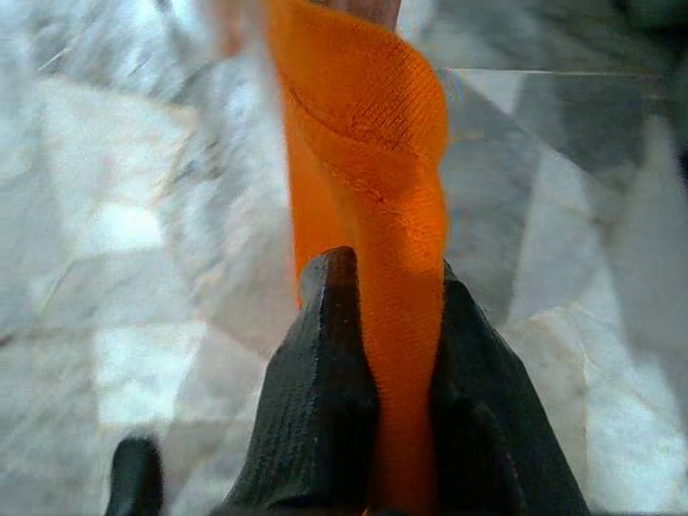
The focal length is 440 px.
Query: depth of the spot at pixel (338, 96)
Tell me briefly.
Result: From the viewpoint of this photo, the spot at pixel (338, 96) is 67 millimetres away.
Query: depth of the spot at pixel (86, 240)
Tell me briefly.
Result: From the viewpoint of this photo, the spot at pixel (86, 240) is 753 millimetres away.
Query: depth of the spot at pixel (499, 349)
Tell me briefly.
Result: From the viewpoint of this photo, the spot at pixel (499, 349) is 61 millimetres away.
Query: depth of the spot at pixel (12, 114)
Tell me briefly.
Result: From the viewpoint of this photo, the spot at pixel (12, 114) is 839 millimetres away.
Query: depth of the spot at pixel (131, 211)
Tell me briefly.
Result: From the viewpoint of this photo, the spot at pixel (131, 211) is 765 millimetres away.
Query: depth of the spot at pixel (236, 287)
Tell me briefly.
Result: From the viewpoint of this photo, the spot at pixel (236, 287) is 715 millimetres away.
